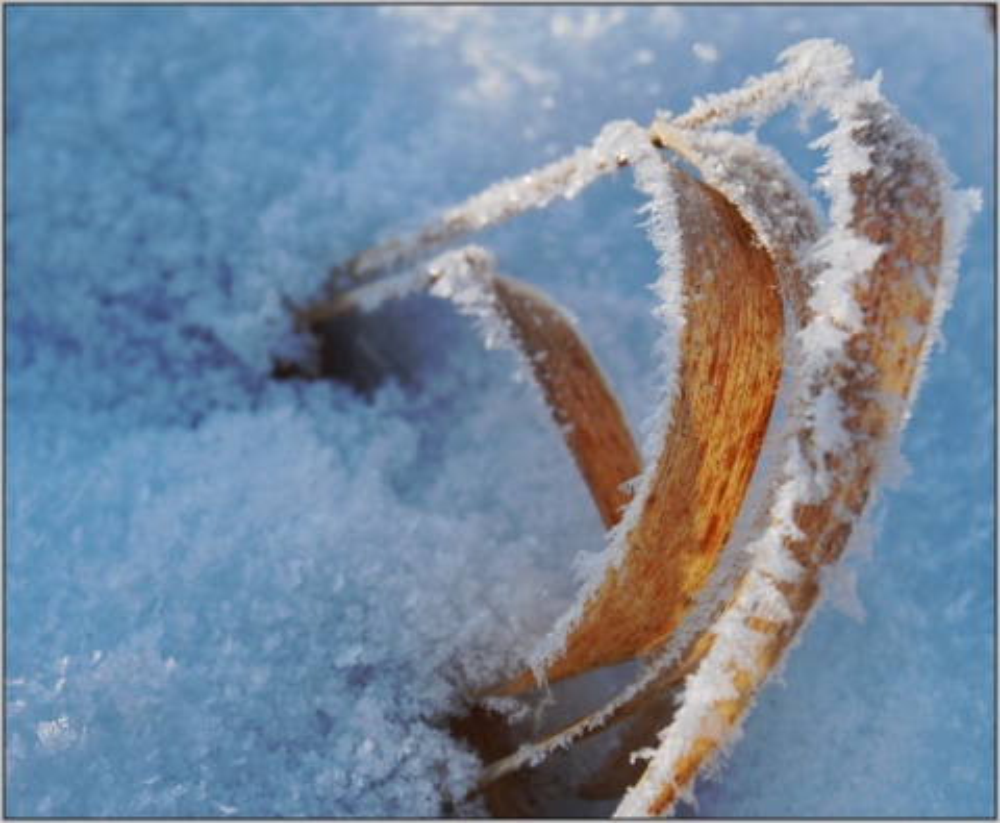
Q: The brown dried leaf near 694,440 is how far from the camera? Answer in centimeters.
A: Roughly 16.3 centimeters from the viewpoint.
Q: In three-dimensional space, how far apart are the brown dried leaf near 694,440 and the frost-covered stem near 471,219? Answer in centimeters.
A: That's roughly 6.5 centimeters.
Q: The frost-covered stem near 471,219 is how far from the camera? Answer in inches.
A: 8.6 inches or so.
